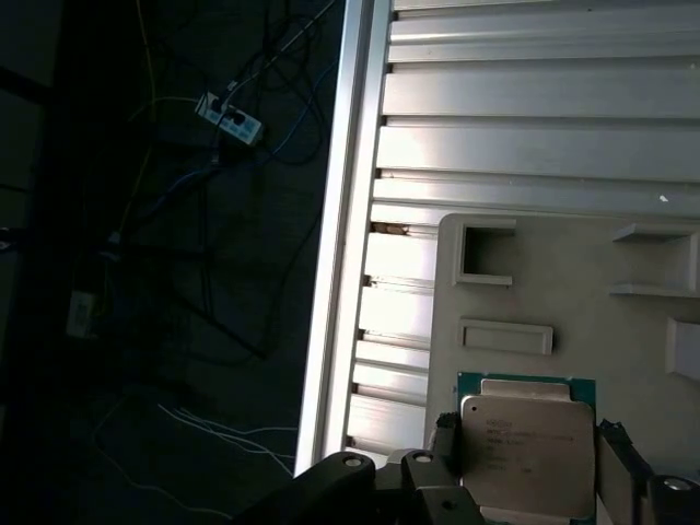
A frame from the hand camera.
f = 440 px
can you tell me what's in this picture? a black gripper is at a silver cpu by a grey plastic tray on a slatted metal table, with cables and a power strip on the dark floor beside it.
the depth at the grey tray @ [548, 273] in inches? 10.4 inches
How far does the camera sit from the spot at [546, 219] in inches? 10.5 inches
Depth of the chip @ [528, 459] from the viewer in inches? 6.0 inches
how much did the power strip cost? can't tell from the photo
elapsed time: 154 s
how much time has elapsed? 154 seconds have elapsed.
What depth would a depth sensor at the camera report for the spot at [281, 291] in inches? 50.1 inches
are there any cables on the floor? yes, there are
